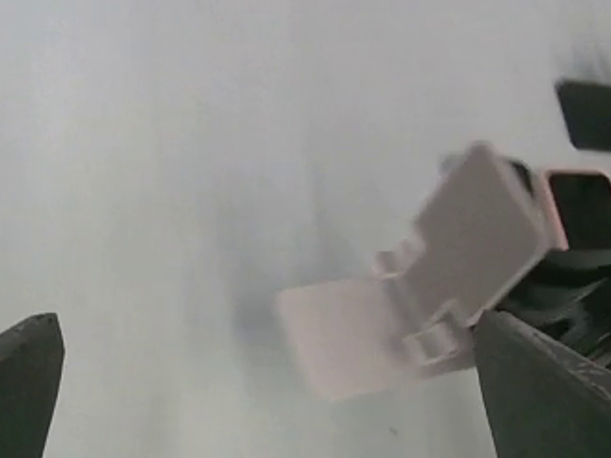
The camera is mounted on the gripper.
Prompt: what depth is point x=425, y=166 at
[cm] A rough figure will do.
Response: 57

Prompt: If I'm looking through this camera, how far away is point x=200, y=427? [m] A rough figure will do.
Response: 0.43

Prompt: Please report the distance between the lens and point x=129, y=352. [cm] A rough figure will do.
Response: 43

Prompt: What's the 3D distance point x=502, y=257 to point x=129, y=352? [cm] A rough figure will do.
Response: 23

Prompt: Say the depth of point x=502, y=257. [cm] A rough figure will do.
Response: 32

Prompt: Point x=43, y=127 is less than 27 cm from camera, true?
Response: Nope

